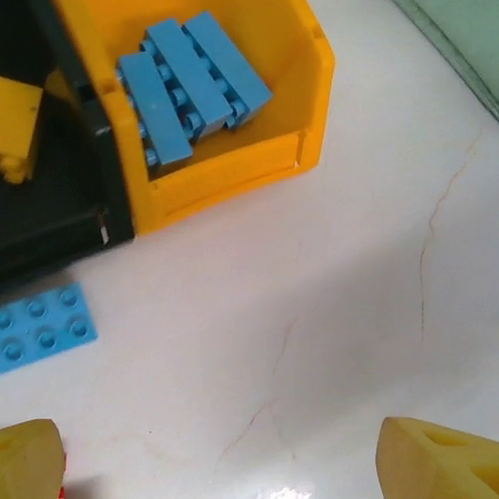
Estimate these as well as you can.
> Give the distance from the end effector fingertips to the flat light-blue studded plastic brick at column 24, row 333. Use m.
0.156m
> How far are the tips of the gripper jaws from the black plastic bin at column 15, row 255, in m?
0.149m
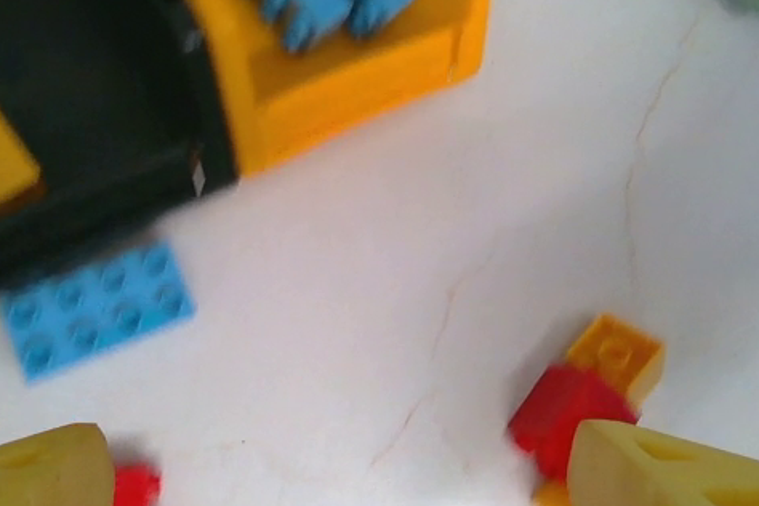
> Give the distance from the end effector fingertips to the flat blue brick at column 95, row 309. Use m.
0.161m
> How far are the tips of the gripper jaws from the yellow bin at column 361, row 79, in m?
0.184m
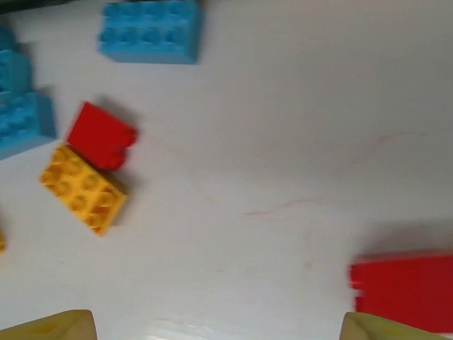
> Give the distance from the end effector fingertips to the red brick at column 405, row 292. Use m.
0.099m
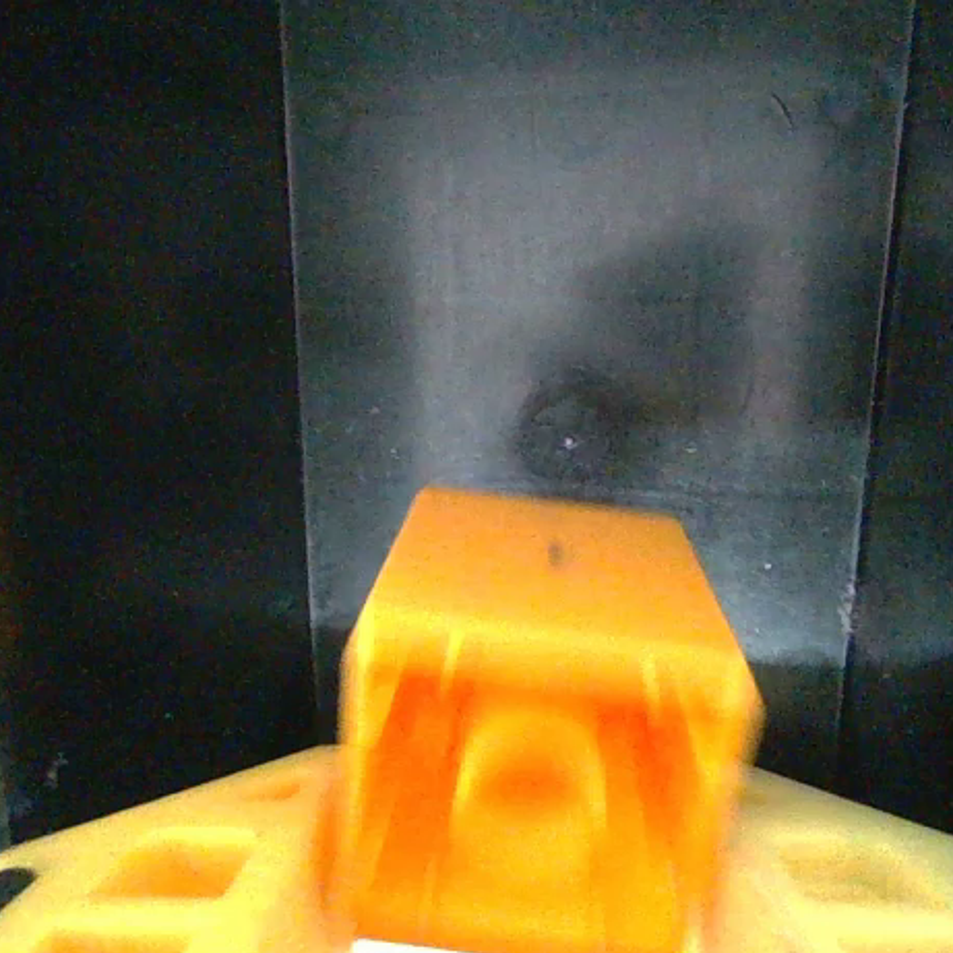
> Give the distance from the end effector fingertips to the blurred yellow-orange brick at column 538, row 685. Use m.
0.027m
